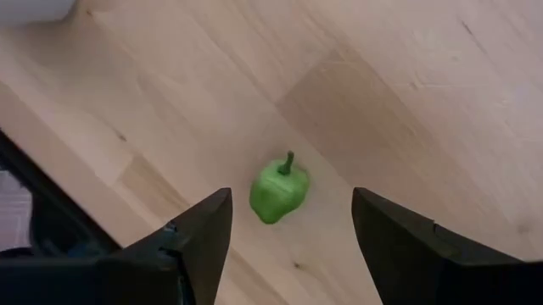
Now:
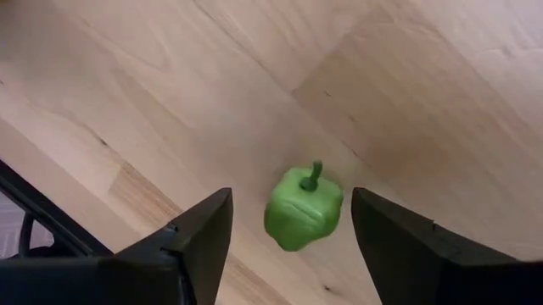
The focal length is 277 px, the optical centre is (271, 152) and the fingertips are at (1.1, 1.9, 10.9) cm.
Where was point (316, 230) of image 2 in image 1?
[289, 203]
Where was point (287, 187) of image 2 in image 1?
[267, 171]
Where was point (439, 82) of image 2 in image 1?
[375, 103]
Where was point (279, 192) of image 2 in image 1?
[262, 174]
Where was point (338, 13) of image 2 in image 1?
[308, 53]
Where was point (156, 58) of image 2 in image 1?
[176, 73]
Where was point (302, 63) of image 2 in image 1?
[283, 84]
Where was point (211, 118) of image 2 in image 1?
[213, 120]
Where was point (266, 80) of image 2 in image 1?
[257, 94]
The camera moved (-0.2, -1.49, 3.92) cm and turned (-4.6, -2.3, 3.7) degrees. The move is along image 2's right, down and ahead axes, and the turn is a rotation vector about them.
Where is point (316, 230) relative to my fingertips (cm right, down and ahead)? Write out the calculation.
Same point in image 1: (289, 203)
Lens distortion: small
With the camera's turn undone = (289, 203) rotated by (4.6, 2.3, -3.7) degrees = (302, 179)
Shift in y = 179 - 230 = -51 px
Pixels from centre = 179 - 152 = 27 px
Depth = (focal length × move down - pixels from centre × move ahead) / shift = (277 × (-1.49) - 27 × 3.92) / (-51) = (-412.73 - 105.84) / (-51) = -518.57 / (-51) = 10.2 cm
Right of the camera = (x - centre x) × depth / focal length = (316 - 271) × 10.2 / 277 = 1.7 cm
Down from the camera = (y - centre y) × depth / focal length = (230 - 152) × 10.2 / 277 = 2.9 cm
Offset = (right, down, depth) - fingertips = (1.7, 2.9, 10.2) - (1.1, 1.9, 10.9) = (0.6, 1.0, -0.7) cm
Between the fingers? yes
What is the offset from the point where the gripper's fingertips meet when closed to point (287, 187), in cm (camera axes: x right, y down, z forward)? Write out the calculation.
Same point in image 1: (267, 171)
Lens distortion: small
With the camera's turn undone = (267, 171) rotated by (4.6, 2.3, -3.7) degrees = (279, 149)
Shift in y = 149 - 187 = -38 px
Pixels from centre = 149 - 152 = -3 px
Depth = (focal length × move down - pixels from centre × move ahead) / shift = (277 × (-1.49) - (-3) × 3.92) / (-38) = (-412.73 - (-11.76)) / (-38) = -400.97 / (-38) = 10.6 cm
Right of the camera = (x - centre x) × depth / focal length = (287 - 271) × 10.6 / 277 = 0.6 cm
Down from the camera = (y - centre y) × depth / focal length = (187 - 152) × 10.6 / 277 = 1.3 cm
Offset = (right, down, depth) - fingertips = (0.6, 1.3, 10.6) - (1.1, 1.9, 10.9) = (-0.5, -0.6, -0.3) cm
Between the fingers? yes
